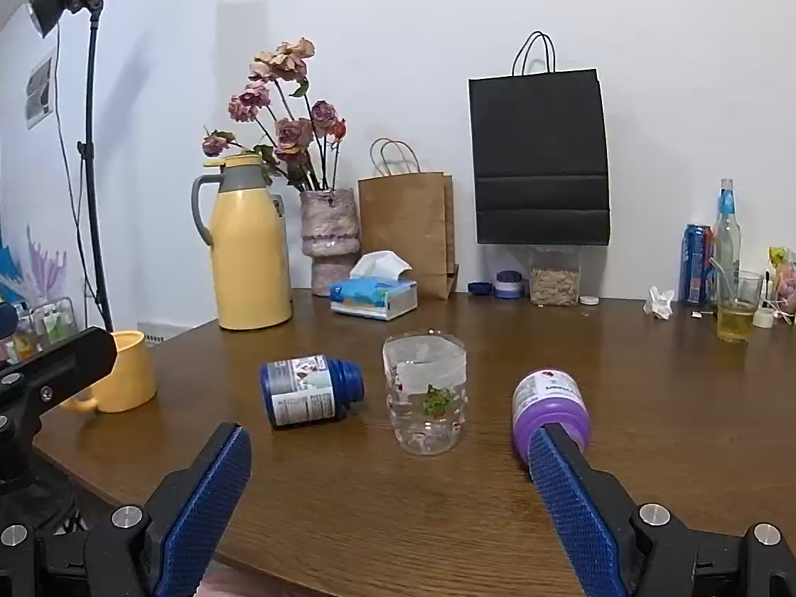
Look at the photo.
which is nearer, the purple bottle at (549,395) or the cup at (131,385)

purple bottle

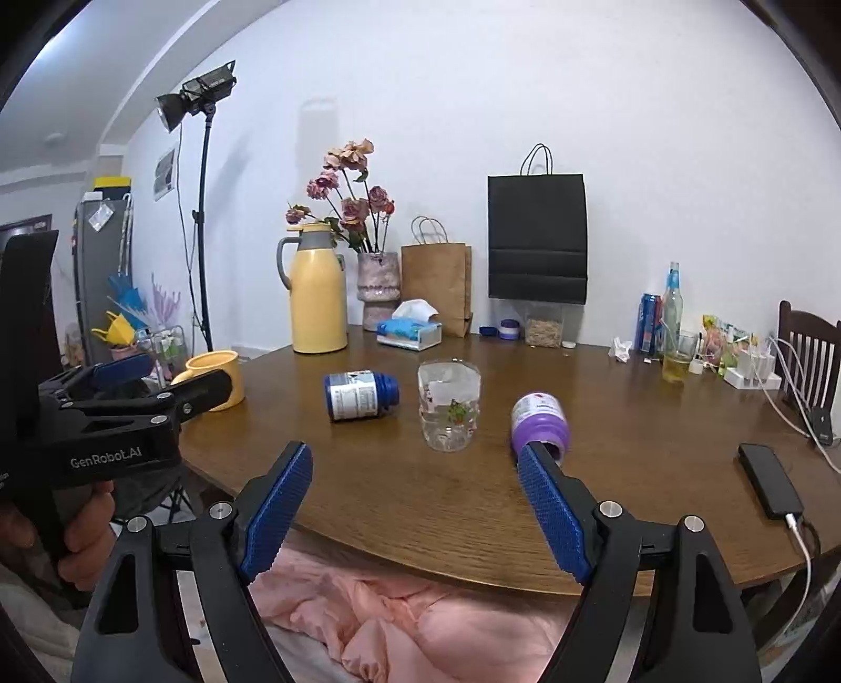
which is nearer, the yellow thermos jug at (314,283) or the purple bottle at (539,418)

purple bottle

